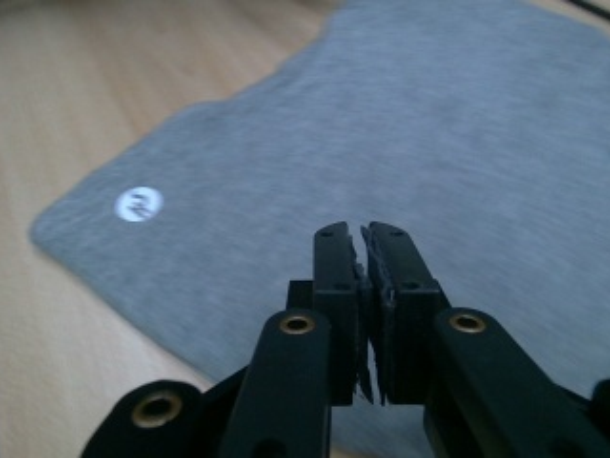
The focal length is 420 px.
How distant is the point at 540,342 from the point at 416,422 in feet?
0.18

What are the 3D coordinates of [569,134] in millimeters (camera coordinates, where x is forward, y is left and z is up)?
(186, -123, 44)

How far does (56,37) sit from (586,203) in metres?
0.31

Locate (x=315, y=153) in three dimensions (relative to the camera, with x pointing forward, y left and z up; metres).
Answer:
(0.194, -0.005, 0.035)

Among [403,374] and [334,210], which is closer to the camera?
[403,374]

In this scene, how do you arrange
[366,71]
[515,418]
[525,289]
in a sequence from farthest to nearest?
[366,71] > [525,289] > [515,418]

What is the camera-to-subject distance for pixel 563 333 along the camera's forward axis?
139 mm

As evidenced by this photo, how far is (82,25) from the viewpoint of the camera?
10.74 inches

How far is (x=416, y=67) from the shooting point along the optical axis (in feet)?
0.71

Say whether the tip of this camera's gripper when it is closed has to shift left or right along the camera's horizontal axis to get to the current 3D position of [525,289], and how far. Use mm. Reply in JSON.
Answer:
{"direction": "right", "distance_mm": 67}

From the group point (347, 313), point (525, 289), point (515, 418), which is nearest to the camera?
point (515, 418)

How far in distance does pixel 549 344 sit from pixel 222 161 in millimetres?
153

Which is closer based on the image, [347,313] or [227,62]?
[347,313]

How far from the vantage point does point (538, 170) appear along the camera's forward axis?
17.3cm

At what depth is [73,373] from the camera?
0.491 feet

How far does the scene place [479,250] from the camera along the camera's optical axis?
0.511ft

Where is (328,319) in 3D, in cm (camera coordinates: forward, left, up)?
(7.0, -0.4, -1.5)

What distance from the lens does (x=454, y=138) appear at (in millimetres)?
187

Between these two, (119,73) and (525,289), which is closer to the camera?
(525,289)

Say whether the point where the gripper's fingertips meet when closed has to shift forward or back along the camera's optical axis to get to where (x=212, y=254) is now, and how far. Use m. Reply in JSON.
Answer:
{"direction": "forward", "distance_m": 0.055}

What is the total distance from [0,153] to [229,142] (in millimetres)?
119

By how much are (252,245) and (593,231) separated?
5.31 inches

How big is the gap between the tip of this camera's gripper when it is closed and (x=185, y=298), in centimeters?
7.7

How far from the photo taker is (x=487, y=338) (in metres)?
0.06

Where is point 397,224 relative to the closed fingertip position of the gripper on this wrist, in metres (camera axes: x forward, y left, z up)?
(0.056, -0.024, 0.008)

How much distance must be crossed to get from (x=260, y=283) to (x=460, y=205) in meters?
0.09

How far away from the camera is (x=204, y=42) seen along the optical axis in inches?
9.81
